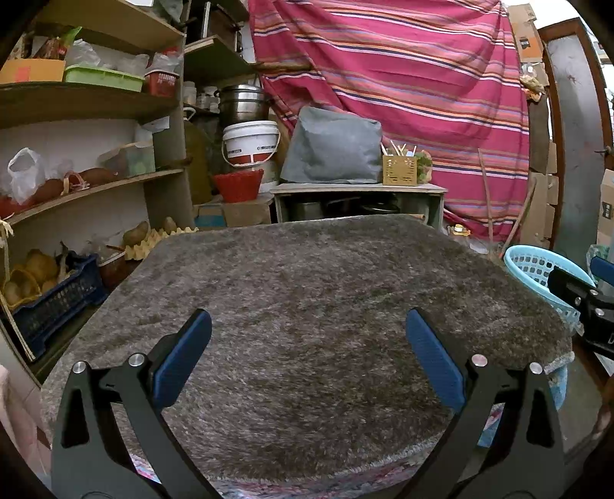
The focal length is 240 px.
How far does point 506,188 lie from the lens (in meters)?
1.181

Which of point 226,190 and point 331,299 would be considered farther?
point 226,190

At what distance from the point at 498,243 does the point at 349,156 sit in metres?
1.278

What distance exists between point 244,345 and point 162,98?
89.7 centimetres

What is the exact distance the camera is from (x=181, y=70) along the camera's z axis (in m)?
0.681

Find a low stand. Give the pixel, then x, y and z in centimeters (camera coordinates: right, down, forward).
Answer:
[357, 187], at (20.0, -23.0, 91.8)

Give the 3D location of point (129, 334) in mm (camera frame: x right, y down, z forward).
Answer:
(-236, 118, 235)

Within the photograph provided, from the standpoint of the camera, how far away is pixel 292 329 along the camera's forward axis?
26.1 cm

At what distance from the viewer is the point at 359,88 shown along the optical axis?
43.18 inches

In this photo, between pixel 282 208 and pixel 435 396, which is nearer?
pixel 435 396

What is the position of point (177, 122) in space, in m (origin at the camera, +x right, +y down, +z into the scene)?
(-0.529, -0.502, 0.773)

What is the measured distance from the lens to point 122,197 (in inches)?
29.83

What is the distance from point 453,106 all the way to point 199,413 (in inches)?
65.72

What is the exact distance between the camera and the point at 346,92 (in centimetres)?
112.8

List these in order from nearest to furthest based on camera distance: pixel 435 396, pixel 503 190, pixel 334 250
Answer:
1. pixel 435 396
2. pixel 334 250
3. pixel 503 190

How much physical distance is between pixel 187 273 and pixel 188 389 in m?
0.267

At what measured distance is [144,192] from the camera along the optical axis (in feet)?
2.932

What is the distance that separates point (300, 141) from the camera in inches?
41.78

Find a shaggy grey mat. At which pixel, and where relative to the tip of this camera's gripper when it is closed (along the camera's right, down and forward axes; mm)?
(307,299), offset (0, 39, 185)
